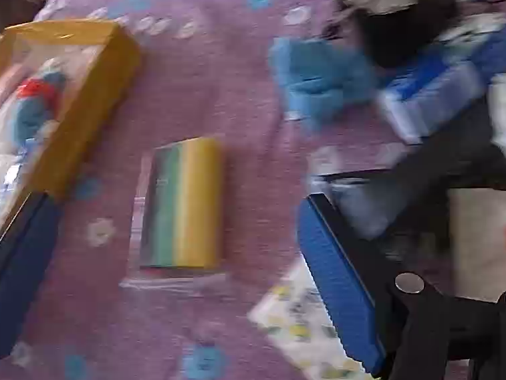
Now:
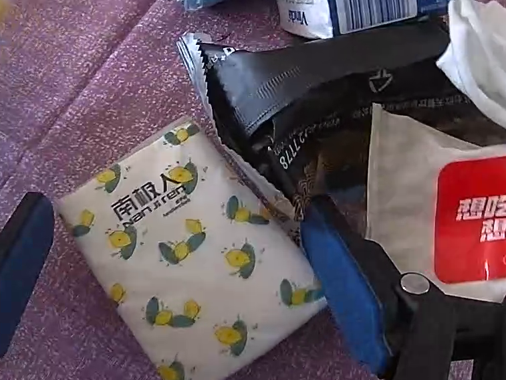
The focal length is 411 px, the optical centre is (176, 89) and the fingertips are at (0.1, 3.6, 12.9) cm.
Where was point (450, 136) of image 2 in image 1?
out of view
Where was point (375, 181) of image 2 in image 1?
[463, 246]
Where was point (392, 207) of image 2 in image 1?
[480, 262]
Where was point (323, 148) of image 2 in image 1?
[429, 226]
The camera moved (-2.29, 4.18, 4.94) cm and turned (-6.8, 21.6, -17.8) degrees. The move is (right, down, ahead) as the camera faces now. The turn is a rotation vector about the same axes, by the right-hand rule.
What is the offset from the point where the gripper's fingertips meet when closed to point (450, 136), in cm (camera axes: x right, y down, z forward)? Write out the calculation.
In image 1: out of view, so can't triangulate
Depth by eye ~ 11.2 cm
Right of the camera ~ 9.0 cm
Down from the camera ~ 1.5 cm
From the fingertips = (right, down, depth) - fingertips = (9.0, 1.5, 11.2) - (0.1, 3.6, 12.9) = (8.9, -2.1, -1.7) cm
If I closed now, would that point be between the fingertips? no
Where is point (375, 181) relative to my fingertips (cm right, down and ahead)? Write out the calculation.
In image 1: (463, 246)
Lens distortion: too large to triangulate
Depth by eye ~ 11.2 cm
Right of the camera ~ 6.0 cm
Down from the camera ~ 2.8 cm
From the fingertips = (right, down, depth) - fingertips = (6.0, 2.8, 11.2) - (0.1, 3.6, 12.9) = (5.9, -0.8, -1.7) cm
If I closed now, would that point be between the fingertips? no
